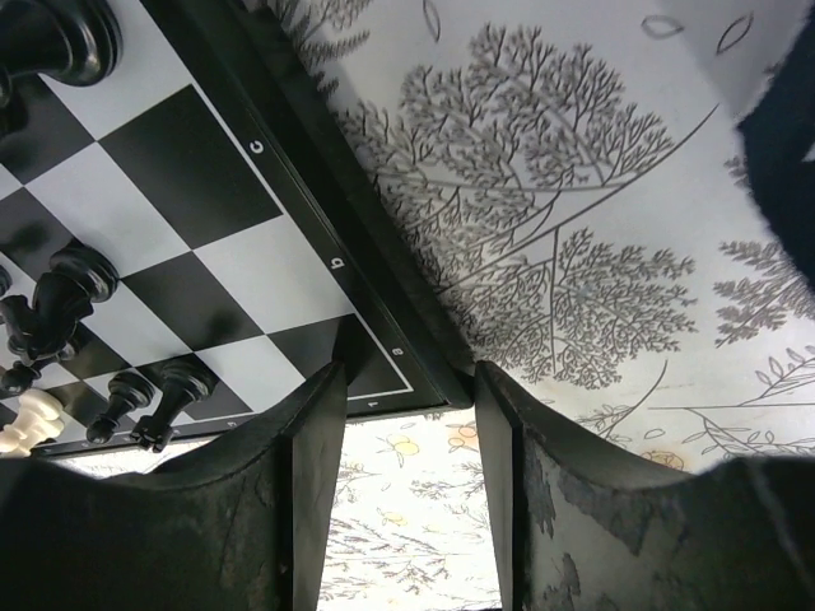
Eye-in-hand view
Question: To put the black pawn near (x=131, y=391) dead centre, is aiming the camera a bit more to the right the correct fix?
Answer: no

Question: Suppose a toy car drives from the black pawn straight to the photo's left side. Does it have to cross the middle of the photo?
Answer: no

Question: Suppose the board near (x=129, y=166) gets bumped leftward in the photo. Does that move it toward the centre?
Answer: no

